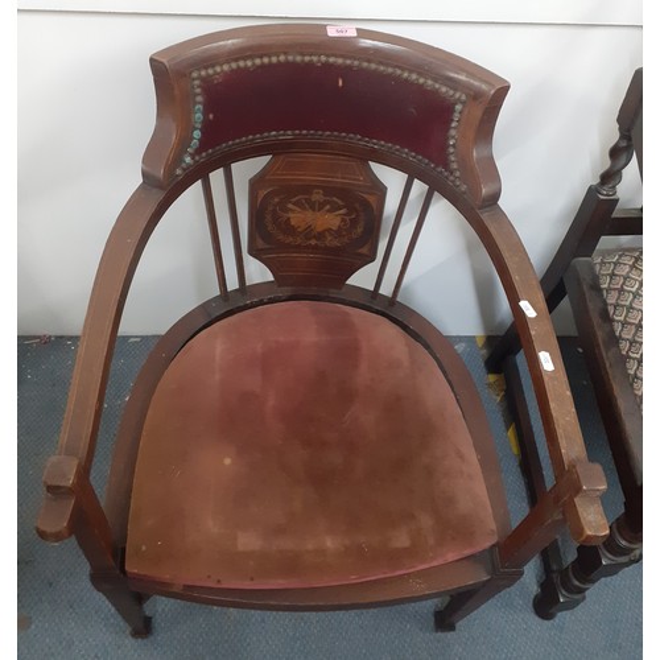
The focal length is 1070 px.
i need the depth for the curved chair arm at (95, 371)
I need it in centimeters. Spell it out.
one hundred seventeen centimetres
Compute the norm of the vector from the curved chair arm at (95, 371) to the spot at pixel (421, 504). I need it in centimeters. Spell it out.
forty-three centimetres
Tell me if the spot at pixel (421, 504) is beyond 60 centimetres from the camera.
yes
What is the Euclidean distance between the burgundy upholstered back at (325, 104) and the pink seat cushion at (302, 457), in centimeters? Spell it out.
forty-three centimetres
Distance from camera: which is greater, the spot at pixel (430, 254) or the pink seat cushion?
the spot at pixel (430, 254)
